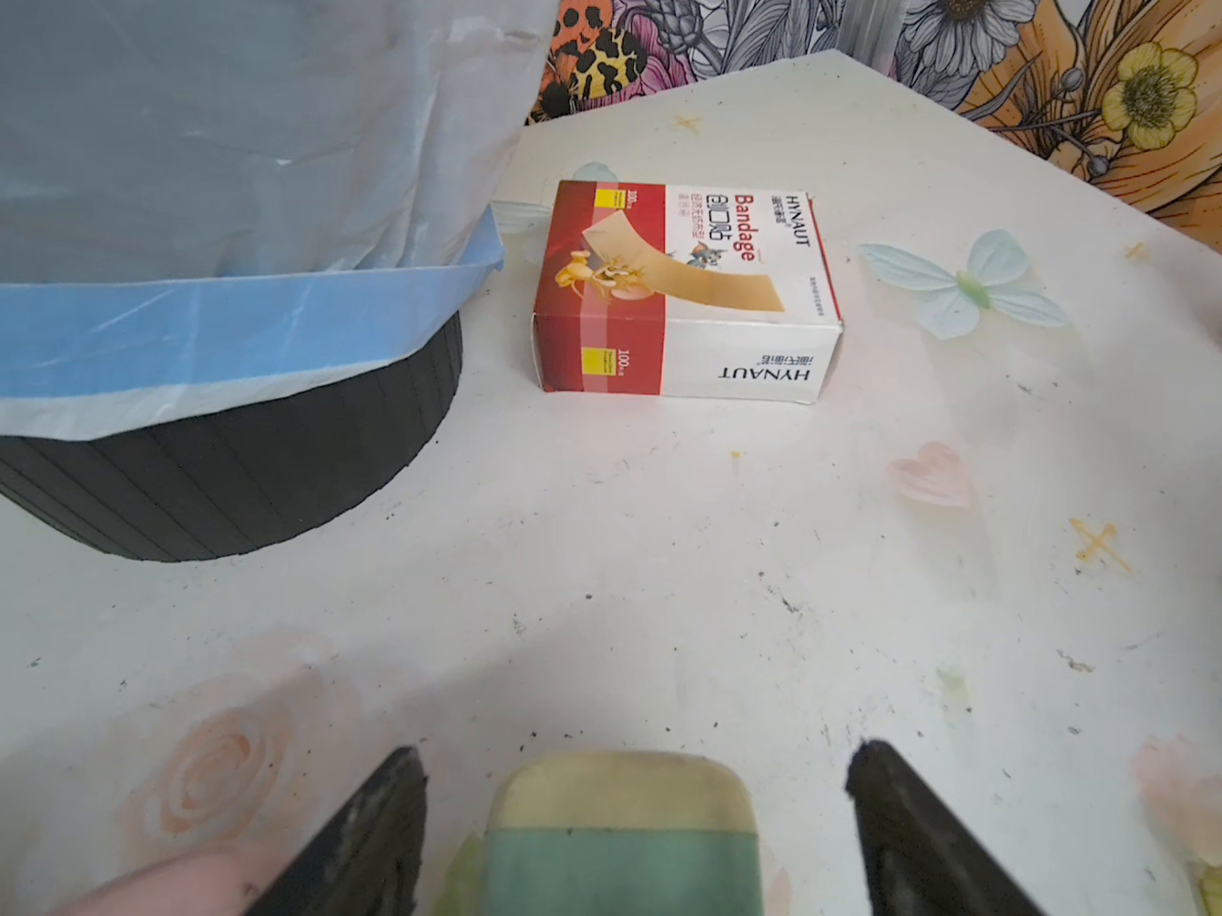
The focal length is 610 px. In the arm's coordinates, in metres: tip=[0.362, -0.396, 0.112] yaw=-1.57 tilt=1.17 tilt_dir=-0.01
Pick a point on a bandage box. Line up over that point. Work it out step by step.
Bandage box: pixel (687, 300)
Going straight down, the gripper lands at: (643, 820)
Offset right in the picture ≈ 0.020 m
Offset up in the picture ≈ 0.192 m
Picture right, in the arm's axes = (cos(yaw), sin(yaw)) = (cos(-1.57), sin(-1.57)) = (0.001, -1.000)
Picture up, in the arm's axes = (-sin(yaw), cos(yaw)) = (1.000, 0.001)
Move = offset right · picture right + offset up · picture up = 0.020 · (0.001, -1.000) + 0.192 · (1.000, 0.001) = (0.192, -0.020) m
Target = tip + move = (0.362, -0.396) + (0.192, -0.020) = (0.554, -0.416) m
Length of the move = √(0.192² + (-0.020)²) = 0.193 m
Lined up before the move (within 0.02 m)? 0.193 ≥ 0.02, so no
